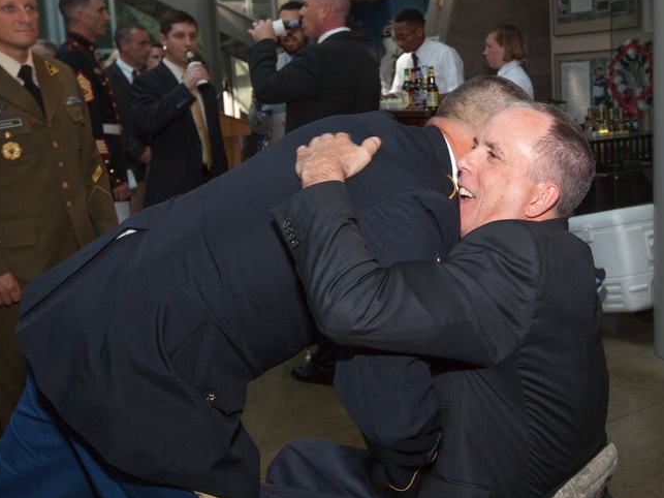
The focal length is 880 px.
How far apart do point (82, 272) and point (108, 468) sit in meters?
0.42

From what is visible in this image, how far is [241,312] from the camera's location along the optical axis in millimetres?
1742

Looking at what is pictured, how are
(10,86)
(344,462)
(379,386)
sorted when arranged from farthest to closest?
(10,86) → (344,462) → (379,386)

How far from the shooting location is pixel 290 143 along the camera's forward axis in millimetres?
1872

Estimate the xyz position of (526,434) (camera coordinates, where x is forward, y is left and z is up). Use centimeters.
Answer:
(167, -37, -36)

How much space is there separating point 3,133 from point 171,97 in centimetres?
153

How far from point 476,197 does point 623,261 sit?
3113mm

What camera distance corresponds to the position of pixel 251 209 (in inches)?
70.0

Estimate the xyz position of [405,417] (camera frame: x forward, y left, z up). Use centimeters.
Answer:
(160, -13, -31)

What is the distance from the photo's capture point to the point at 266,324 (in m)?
1.76

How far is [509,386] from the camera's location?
1.66 m

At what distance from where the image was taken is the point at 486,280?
63.0 inches

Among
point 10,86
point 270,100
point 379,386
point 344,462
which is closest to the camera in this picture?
point 379,386

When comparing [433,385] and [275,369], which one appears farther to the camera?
[275,369]

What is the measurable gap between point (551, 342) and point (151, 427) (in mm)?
791

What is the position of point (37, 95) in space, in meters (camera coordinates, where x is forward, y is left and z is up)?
(3.40, 1.10, 0.58)

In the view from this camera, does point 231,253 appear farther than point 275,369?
No

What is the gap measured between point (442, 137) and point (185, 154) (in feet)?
10.1

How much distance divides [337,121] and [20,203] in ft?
5.91

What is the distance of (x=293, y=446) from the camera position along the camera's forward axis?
225 centimetres

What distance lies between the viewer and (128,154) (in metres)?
5.94

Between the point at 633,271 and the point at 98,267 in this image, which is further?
the point at 633,271

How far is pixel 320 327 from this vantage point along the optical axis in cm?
158
